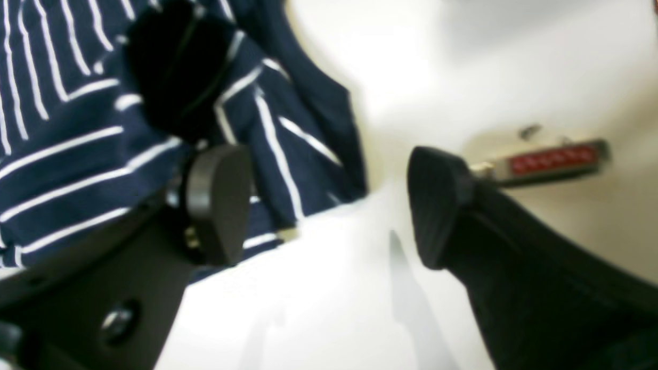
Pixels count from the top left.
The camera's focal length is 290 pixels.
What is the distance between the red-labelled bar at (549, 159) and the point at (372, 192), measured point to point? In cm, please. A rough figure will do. Around 10 cm
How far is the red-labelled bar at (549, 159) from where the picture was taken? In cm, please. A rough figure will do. Around 16 cm
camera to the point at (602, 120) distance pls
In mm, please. Around 161 mm
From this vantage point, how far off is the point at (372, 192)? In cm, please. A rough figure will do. Around 19 cm
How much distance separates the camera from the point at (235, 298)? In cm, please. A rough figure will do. Around 21 cm
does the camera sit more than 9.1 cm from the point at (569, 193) Yes
